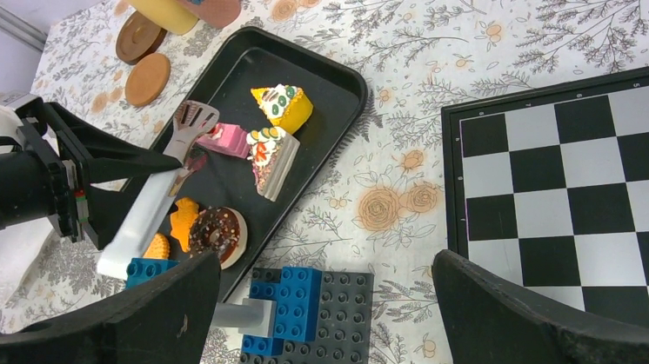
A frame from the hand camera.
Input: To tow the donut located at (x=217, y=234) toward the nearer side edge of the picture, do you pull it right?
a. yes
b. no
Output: b
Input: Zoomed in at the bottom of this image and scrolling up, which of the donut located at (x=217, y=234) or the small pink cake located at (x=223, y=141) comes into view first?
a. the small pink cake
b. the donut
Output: b
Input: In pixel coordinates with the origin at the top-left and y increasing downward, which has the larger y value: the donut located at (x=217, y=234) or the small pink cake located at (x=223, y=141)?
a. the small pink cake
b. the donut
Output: b
